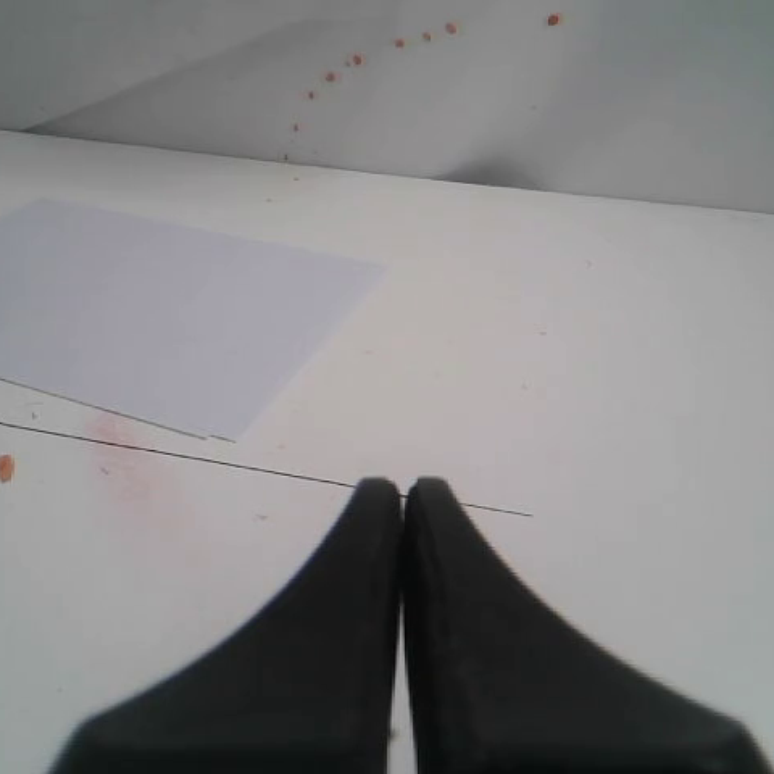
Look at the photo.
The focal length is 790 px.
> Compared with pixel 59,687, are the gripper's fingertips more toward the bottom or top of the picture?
top
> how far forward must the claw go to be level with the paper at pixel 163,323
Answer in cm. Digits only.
37
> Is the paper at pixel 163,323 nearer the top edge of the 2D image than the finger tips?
yes
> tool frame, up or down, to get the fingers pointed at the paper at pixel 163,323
down
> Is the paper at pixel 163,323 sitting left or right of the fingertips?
left
